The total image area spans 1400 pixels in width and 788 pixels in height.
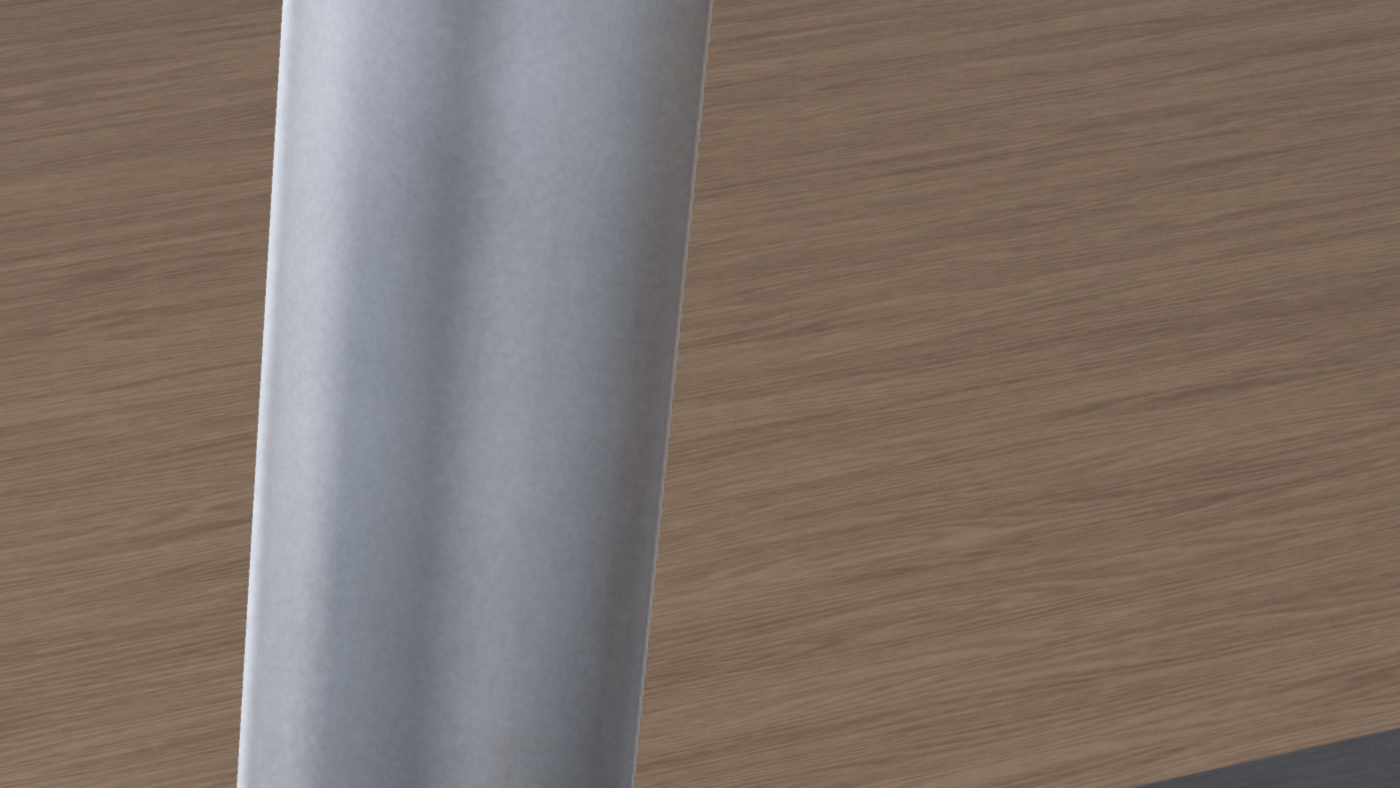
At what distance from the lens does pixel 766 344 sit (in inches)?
106.05

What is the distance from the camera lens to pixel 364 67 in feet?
1.146

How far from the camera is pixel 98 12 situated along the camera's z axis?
135.79 inches

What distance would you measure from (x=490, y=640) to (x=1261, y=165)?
2.694 m

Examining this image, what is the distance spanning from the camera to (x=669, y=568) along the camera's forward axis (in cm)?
237.0

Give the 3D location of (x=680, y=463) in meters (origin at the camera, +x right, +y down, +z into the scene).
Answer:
(-0.015, 0.054, 2.513)

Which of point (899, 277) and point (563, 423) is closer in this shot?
point (563, 423)

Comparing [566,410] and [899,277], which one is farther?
[899,277]

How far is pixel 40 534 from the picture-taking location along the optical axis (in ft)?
8.017

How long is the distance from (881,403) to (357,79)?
7.383 feet

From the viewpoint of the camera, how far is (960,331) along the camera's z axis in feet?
8.873

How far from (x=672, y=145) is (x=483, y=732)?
2.80 inches

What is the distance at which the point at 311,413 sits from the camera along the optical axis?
36.6cm

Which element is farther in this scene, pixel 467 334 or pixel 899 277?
pixel 899 277

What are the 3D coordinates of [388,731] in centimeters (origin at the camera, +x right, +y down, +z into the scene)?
(-3.6, 3.9, 37.1)

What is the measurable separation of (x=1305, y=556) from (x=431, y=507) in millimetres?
2056

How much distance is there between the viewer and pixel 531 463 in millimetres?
361

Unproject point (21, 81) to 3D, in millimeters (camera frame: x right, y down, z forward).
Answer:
(-692, -319, 3277)

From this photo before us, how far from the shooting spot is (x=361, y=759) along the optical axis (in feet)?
1.224

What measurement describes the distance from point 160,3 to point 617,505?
3180 mm

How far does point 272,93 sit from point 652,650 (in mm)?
1143
